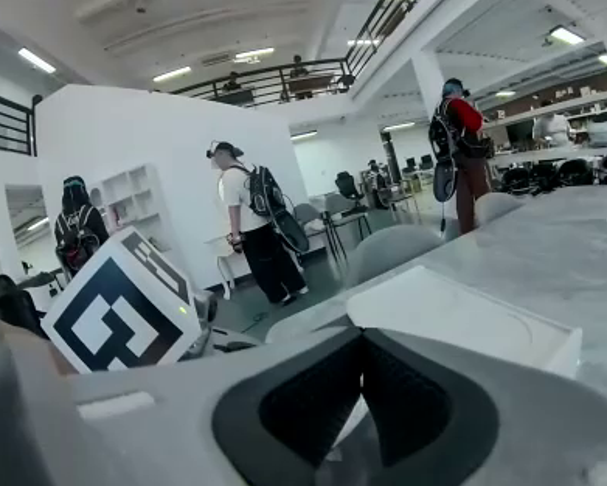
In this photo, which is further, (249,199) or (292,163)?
(292,163)

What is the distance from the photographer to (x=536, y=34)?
159.3 centimetres

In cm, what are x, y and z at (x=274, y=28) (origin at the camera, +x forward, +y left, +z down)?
(549.0, 128.5, -619.3)

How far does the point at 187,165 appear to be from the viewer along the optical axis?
3.049m

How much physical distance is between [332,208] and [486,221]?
2632 mm

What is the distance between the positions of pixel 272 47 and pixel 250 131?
5.520m

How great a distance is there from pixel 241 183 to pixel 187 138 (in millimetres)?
1617

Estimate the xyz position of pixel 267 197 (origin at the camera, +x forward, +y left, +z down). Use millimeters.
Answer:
(2119, 325, -395)

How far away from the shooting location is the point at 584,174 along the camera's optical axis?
3.363 ft

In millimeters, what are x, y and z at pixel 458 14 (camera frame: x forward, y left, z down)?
(1383, -1431, -2373)

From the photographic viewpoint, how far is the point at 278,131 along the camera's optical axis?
10.466 feet

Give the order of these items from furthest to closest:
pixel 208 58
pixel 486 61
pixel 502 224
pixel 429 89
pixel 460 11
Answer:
pixel 208 58, pixel 486 61, pixel 429 89, pixel 460 11, pixel 502 224

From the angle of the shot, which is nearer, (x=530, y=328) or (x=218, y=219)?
(x=530, y=328)

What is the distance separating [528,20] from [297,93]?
442.3cm

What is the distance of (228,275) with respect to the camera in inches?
128.16

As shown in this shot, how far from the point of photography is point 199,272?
327.2cm

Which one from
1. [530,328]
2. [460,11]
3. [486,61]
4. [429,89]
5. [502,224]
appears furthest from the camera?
[486,61]

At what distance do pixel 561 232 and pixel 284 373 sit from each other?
2.127ft

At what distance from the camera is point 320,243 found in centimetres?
344.2

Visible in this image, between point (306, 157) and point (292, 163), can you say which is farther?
point (306, 157)

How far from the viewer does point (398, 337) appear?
92mm

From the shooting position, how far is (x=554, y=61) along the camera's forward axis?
0.878m

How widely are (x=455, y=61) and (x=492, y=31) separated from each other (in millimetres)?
967
